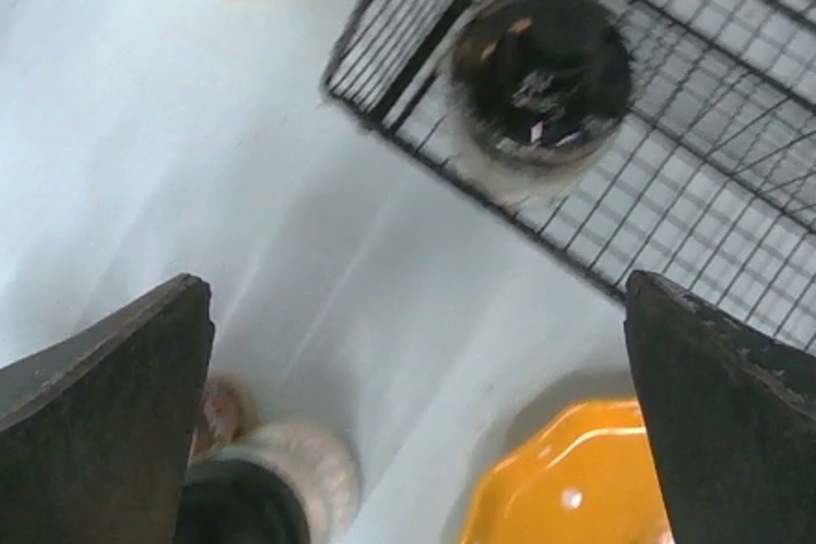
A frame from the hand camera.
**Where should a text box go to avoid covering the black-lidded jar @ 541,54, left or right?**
left

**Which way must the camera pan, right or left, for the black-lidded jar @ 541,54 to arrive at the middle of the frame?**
right

